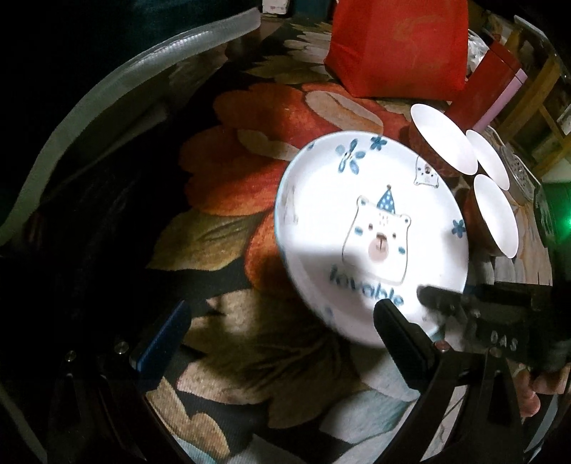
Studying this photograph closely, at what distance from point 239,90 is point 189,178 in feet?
0.50

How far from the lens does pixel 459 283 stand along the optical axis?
0.480 feet

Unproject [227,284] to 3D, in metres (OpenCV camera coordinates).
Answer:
(-0.044, 0.035, 0.163)

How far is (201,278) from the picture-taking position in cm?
16.2

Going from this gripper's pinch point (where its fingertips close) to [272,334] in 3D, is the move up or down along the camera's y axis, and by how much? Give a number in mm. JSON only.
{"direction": "down", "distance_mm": 38}

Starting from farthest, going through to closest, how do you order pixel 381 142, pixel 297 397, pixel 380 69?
pixel 380 69, pixel 381 142, pixel 297 397

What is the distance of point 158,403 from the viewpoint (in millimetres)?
120

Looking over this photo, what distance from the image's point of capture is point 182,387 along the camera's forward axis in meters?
0.13

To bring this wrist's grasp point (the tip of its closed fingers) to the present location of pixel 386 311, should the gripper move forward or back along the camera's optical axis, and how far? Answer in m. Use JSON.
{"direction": "back", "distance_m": 0.036}

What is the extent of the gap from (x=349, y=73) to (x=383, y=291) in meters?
0.28

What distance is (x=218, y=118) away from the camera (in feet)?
0.72

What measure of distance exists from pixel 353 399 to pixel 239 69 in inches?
17.04

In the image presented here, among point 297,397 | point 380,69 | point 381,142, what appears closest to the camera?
point 297,397

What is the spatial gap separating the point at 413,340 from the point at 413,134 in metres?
0.23

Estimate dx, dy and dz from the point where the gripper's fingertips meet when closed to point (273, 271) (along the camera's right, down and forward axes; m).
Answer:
(-0.008, -0.009, 0.041)

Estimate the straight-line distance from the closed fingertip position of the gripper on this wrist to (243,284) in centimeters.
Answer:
4.7

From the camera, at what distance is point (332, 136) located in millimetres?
174

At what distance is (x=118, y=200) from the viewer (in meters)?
0.17

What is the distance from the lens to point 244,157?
8.03 inches

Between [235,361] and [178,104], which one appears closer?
[235,361]

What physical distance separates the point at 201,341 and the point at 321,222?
0.13 m

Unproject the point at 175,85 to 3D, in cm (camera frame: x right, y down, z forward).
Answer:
(-15.1, -21.2, 22.3)

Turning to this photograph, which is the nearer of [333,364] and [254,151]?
[333,364]

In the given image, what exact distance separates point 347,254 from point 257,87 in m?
0.25

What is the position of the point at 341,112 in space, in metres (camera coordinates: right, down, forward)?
(0.073, -0.163, 0.247)

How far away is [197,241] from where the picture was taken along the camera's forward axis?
17.1 centimetres

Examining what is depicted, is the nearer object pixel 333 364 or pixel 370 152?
pixel 333 364
